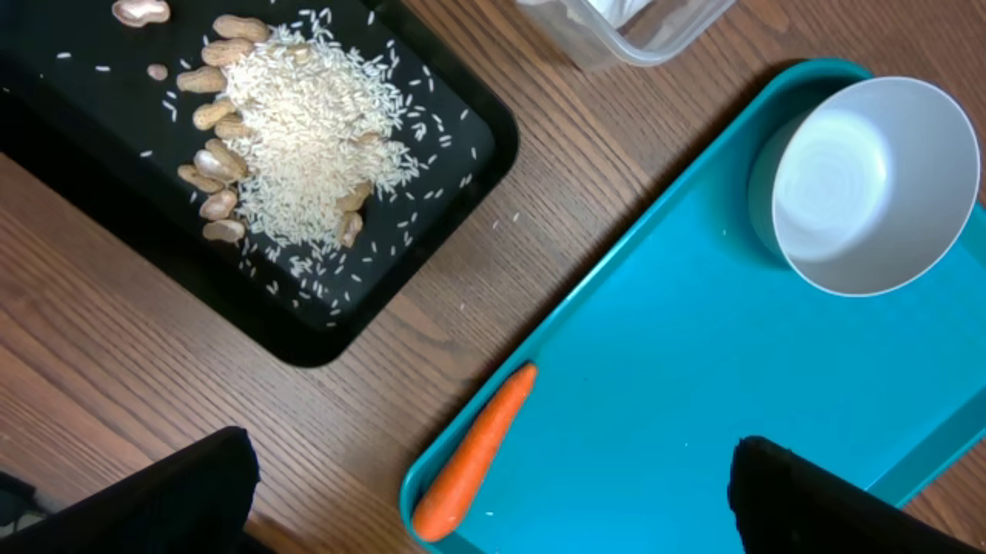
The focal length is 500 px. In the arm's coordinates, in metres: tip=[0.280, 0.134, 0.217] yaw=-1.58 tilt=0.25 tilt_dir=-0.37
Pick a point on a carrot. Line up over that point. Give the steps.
Carrot: pixel (442, 507)
Where the gripper would land: (460, 254)
Offset right in the picture ≈ -0.014 m
Offset up in the picture ≈ -0.161 m
Picture right, in the arm's axes = (cos(yaw), sin(yaw)) = (cos(-1.58), sin(-1.58)) = (-0.009, -1.000)
Picture up, in the arm's axes = (-sin(yaw), cos(yaw)) = (1.000, -0.009)
Move = offset right × picture right + offset up × picture up = -0.014 × (-0.009, -1.000) + (-0.161) × (1.000, -0.009) = (-0.161, 0.015) m
Target = tip + move = (0.280, 0.134) + (-0.161, 0.015) = (0.119, 0.149) m
Distance to move = √((-0.161)² + 0.015²) = 0.162 m
Lined up before the move (within 0.02 m)? 0.162 ≥ 0.02, so no
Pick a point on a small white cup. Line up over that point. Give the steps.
Small white cup: pixel (865, 177)
Where the gripper would land: (460, 254)
Offset right in the picture ≈ 0.258 m
Offset up in the picture ≈ 0.050 m
Picture right, in the arm's axes = (cos(yaw), sin(yaw)) = (cos(-1.58), sin(-1.58)) = (-0.009, -1.000)
Picture up, in the arm's axes = (-sin(yaw), cos(yaw)) = (1.000, -0.009)
Move = offset right × picture right + offset up × picture up = 0.258 × (-0.009, -1.000) + 0.050 × (1.000, -0.009) = (0.048, -0.258) m
Target = tip + move = (0.280, 0.134) + (0.048, -0.258) = (0.328, -0.124) m
Distance to move = √(0.048² + (-0.258)²) = 0.262 m
Lined up before the move (within 0.02 m)? 0.262 ≥ 0.02, so no
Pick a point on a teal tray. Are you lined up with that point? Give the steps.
Teal tray: pixel (694, 351)
Where the gripper would land: (460, 254)
Offset right in the picture ≈ 0.159 m
Offset up in the picture ≈ -0.068 m
Picture right, in the arm's axes = (cos(yaw), sin(yaw)) = (cos(-1.58), sin(-1.58)) = (-0.009, -1.000)
Picture up, in the arm's axes = (-sin(yaw), cos(yaw)) = (1.000, -0.009)
Move = offset right × picture right + offset up × picture up = 0.159 × (-0.009, -1.000) + (-0.068) × (1.000, -0.009) = (-0.069, -0.158) m
Target = tip + move = (0.280, 0.134) + (-0.069, -0.158) = (0.211, -0.024) m
Distance to move = √((-0.069)² + (-0.158)²) = 0.172 m
Lined up (within 0.02 m)? 0.172 ≥ 0.02, so no
